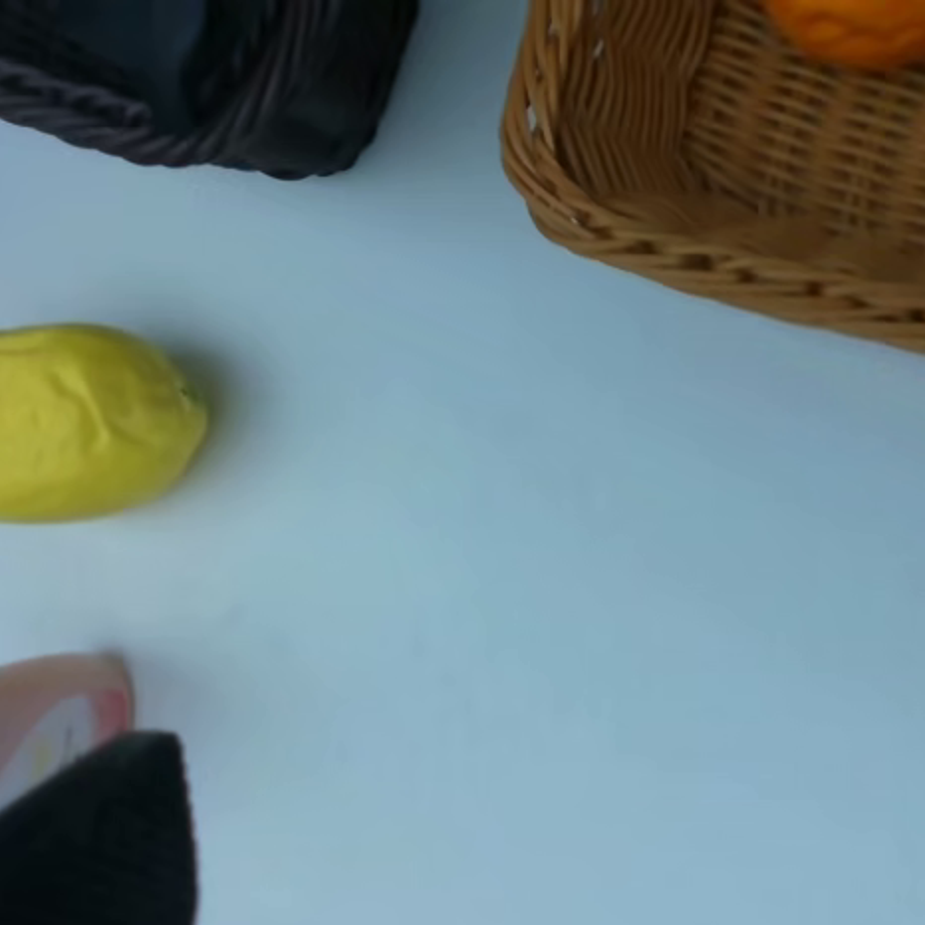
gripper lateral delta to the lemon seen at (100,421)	left: 15 cm
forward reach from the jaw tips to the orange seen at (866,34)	22 cm
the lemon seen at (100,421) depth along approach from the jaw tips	22 cm
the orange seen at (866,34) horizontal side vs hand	right
